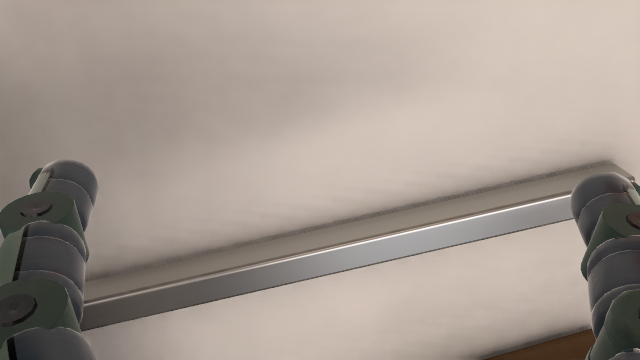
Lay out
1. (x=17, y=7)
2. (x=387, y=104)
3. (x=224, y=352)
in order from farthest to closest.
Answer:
(x=224, y=352) > (x=387, y=104) > (x=17, y=7)

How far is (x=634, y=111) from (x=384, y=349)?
134 mm

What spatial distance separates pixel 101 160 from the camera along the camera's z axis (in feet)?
0.506

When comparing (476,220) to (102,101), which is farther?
(476,220)

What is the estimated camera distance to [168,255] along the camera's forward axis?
174mm

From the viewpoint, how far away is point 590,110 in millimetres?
168

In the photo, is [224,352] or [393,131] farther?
[224,352]

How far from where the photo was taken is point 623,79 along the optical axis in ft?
0.538

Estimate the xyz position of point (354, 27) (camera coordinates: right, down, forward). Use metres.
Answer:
(0.010, -0.045, 0.145)

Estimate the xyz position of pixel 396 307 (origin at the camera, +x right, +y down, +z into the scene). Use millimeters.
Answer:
(31, 52, 200)

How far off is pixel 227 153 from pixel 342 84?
4.3cm

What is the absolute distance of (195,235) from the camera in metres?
0.172

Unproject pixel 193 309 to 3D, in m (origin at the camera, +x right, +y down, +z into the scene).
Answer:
(-0.049, 0.050, 0.188)

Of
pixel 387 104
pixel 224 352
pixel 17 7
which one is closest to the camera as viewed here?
pixel 17 7

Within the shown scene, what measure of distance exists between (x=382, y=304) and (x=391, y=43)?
0.345ft

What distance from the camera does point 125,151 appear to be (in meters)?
0.154

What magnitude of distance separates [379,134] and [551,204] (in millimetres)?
65

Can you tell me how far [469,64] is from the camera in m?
0.155

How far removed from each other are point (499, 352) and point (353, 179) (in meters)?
0.118

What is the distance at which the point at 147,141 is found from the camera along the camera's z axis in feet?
0.503

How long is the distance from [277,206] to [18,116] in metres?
0.084

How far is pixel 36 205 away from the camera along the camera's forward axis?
76mm

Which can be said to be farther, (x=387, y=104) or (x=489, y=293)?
(x=489, y=293)
